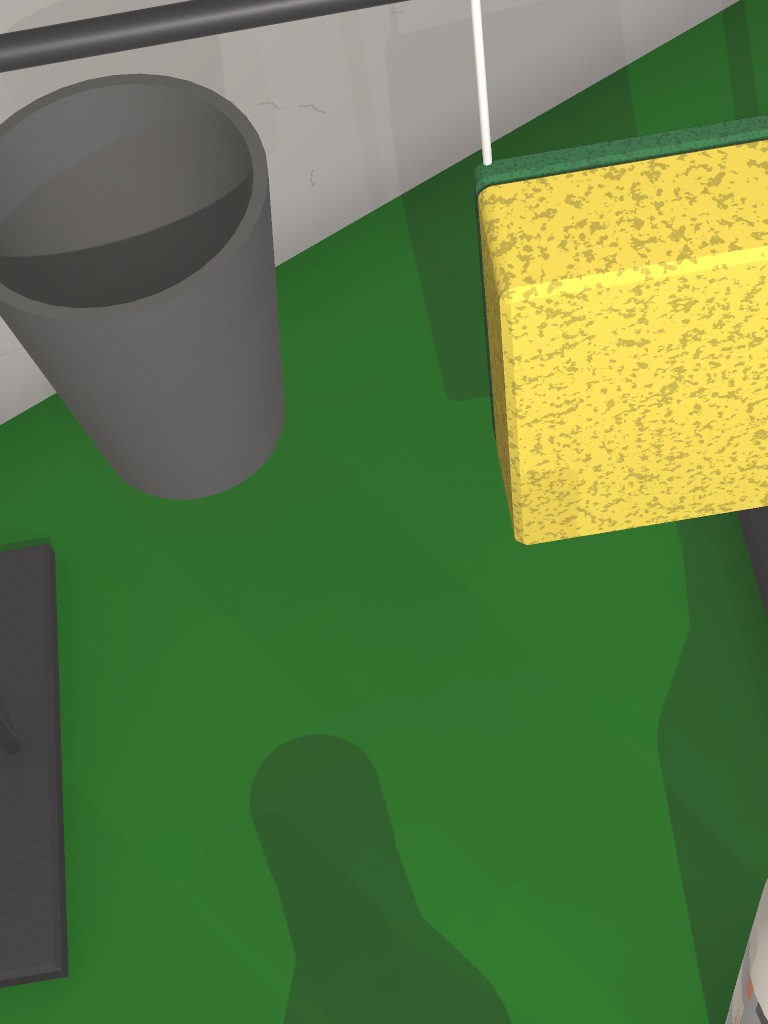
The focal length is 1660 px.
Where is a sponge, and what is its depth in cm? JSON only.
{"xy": [628, 328], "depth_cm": 35.1}
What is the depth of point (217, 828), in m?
0.561
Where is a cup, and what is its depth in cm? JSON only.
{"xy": [131, 232], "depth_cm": 38.4}
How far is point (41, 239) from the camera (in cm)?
36.8
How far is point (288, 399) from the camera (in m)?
0.649
